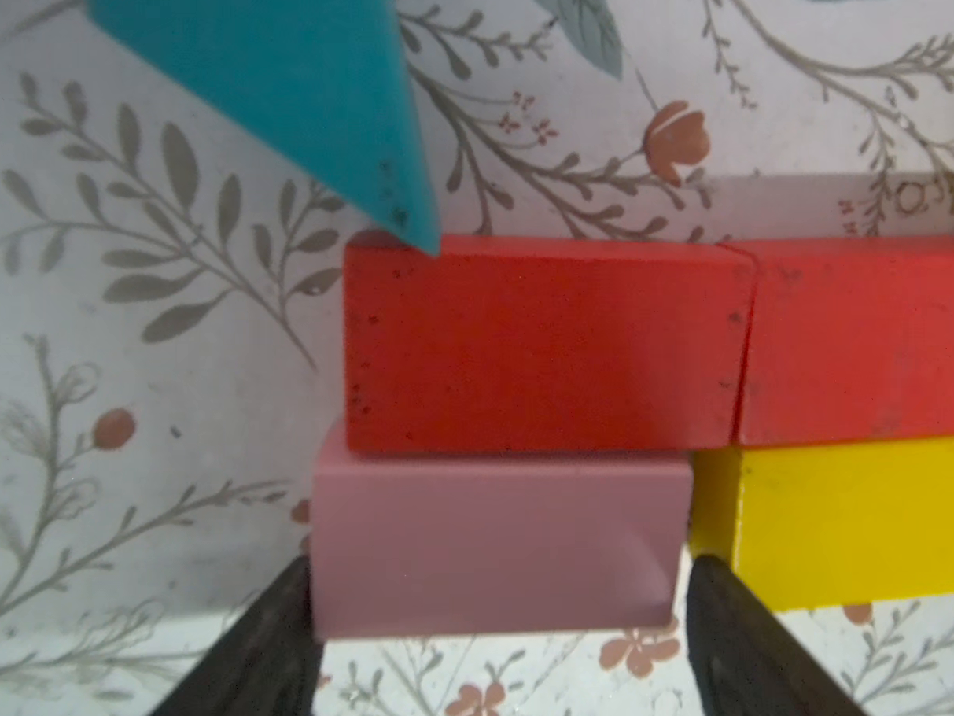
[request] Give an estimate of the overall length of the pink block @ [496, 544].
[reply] approximately 0.057 m
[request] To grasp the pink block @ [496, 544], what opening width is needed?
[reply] approximately 0.028 m
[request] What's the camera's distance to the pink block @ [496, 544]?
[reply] approximately 0.082 m
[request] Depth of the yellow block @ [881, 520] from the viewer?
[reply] approximately 0.094 m
